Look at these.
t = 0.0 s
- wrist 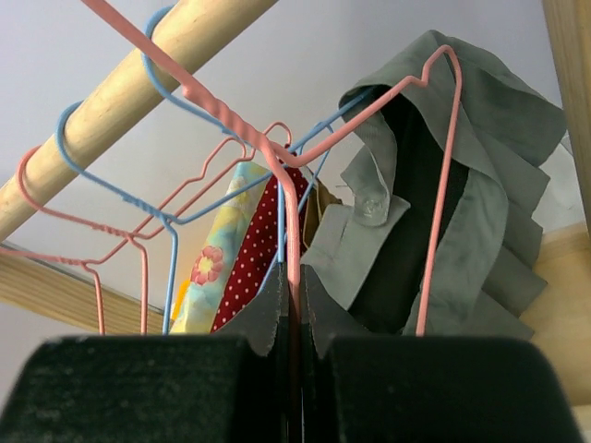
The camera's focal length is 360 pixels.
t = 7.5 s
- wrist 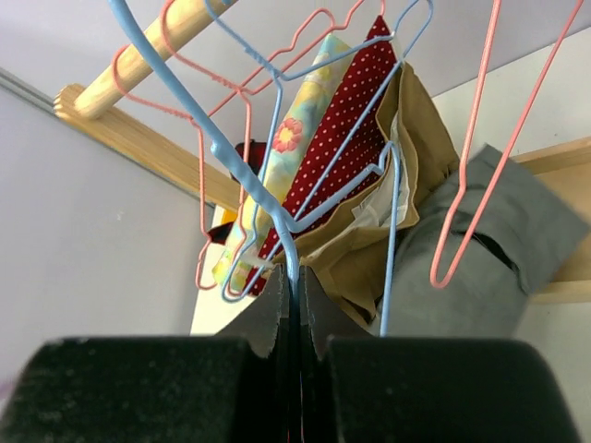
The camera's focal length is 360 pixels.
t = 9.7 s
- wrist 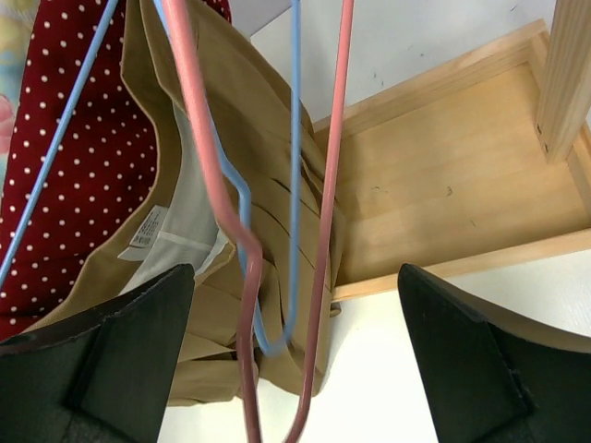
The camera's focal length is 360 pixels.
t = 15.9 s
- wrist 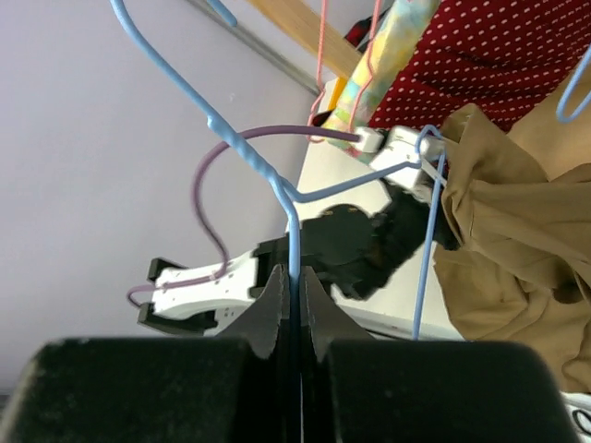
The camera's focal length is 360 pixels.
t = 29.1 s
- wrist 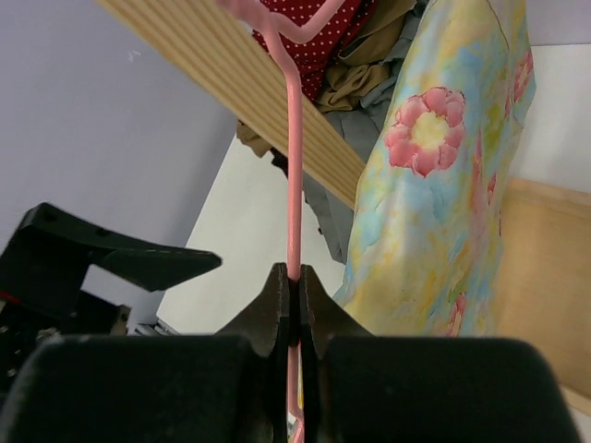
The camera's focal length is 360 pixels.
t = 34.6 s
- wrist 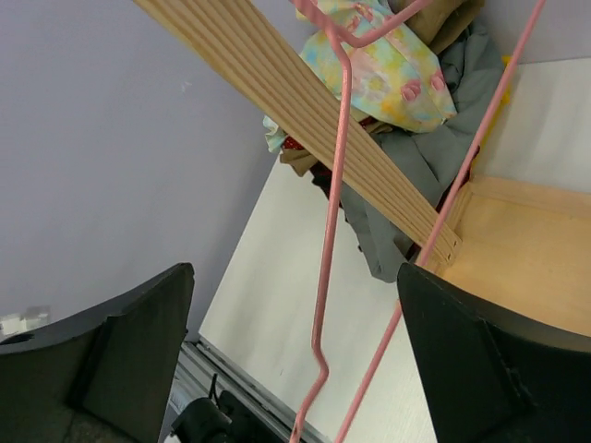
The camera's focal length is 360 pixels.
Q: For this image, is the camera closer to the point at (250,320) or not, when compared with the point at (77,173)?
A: No
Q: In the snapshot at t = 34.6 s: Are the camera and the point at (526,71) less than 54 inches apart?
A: Yes
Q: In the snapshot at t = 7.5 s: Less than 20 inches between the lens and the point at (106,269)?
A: No
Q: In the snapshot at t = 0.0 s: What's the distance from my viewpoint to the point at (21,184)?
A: 9.7 inches
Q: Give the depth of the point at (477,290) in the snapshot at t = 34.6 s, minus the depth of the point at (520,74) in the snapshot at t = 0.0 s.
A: -4.3 inches
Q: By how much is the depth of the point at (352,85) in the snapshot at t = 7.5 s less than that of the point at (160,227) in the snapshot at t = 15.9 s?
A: 19.1 inches
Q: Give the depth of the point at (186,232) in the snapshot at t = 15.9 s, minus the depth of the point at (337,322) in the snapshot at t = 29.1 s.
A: 34.3 inches
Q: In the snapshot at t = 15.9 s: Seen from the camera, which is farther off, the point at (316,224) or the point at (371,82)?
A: The point at (371,82)
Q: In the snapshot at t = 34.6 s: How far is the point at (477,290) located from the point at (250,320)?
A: 18.2 inches
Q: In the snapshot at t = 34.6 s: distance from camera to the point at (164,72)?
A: 28.9 inches
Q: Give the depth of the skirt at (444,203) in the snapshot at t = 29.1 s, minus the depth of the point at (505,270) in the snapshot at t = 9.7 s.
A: -8.1 inches
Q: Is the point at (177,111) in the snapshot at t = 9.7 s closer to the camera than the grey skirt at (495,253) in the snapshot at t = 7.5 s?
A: Yes
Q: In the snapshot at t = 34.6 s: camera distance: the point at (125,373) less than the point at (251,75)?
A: Yes
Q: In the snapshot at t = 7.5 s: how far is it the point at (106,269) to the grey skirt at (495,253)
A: 35.3 inches
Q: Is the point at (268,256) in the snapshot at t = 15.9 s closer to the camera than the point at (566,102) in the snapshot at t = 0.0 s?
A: No
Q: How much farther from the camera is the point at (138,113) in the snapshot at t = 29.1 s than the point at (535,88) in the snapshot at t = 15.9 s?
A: 11.9 inches
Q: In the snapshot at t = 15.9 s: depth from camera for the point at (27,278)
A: 29.3 inches
